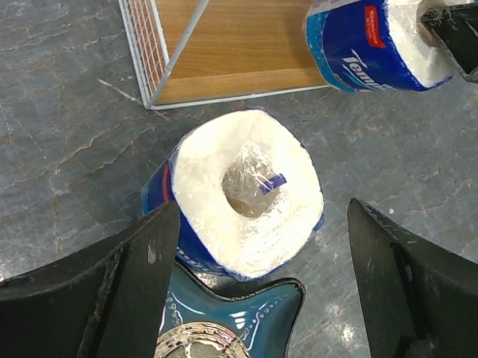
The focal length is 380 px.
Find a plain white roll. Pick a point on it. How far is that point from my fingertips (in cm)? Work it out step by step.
Where the fingertips would meet: at (262, 208), depth ≈ 14.9 cm
Plain white roll: at (240, 149), depth ≈ 24.8 cm
Ahead = object depth - fingertip depth = 24.8 - 14.9 = 9.9 cm
Right of the fingertips ≈ -1.5 cm
Down from the fingertips ≈ -2.6 cm
Straight-line distance = √(ahead² + right² + down²) = √(9.9² + (-1.5)² + (-2.6)²) = 10.3 cm
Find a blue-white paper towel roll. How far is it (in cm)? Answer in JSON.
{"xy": [370, 43], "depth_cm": 30.1}
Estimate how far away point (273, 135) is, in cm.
26.2
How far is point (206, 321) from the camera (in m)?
0.31
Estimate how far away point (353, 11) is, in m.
0.31
